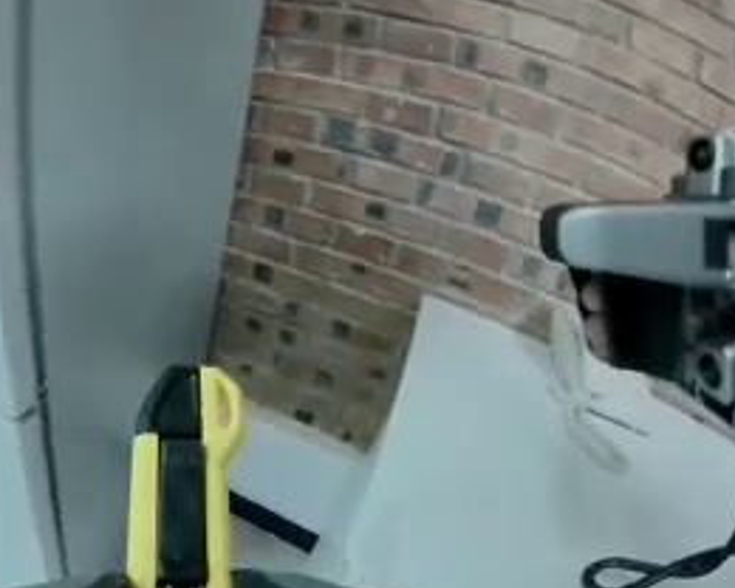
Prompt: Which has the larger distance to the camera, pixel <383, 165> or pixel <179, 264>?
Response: I'd go with pixel <383, 165>.

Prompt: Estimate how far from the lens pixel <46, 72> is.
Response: The camera is 26 centimeters from pixel <46, 72>.

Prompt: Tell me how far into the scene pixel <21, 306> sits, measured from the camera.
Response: 28 centimeters or so.

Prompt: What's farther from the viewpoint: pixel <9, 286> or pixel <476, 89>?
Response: It would be pixel <476, 89>.

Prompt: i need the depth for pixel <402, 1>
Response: Close to 68 centimeters.

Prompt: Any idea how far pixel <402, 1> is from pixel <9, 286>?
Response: ~72 centimeters

